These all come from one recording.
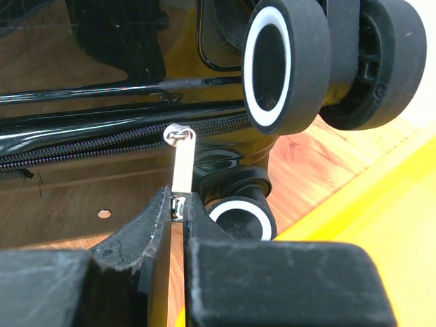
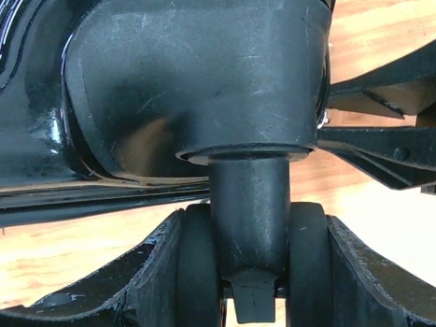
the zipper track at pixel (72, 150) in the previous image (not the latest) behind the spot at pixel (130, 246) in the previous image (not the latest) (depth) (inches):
4.0
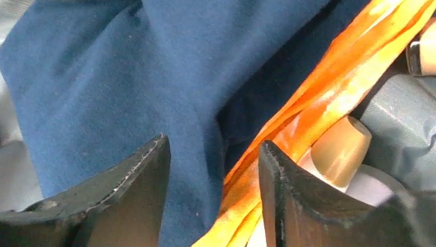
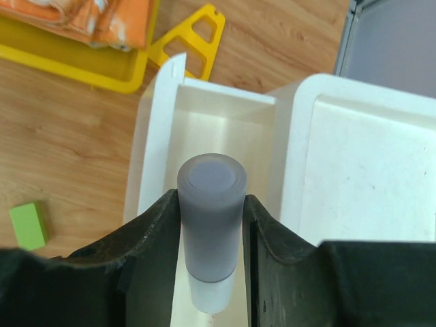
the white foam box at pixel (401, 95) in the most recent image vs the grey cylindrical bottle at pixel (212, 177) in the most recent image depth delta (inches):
3.4
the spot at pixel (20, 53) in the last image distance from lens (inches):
11.2
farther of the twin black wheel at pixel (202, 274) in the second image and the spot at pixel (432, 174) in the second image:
spot at pixel (432, 174) in the second image
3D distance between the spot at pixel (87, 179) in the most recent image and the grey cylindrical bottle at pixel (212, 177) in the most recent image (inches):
11.3
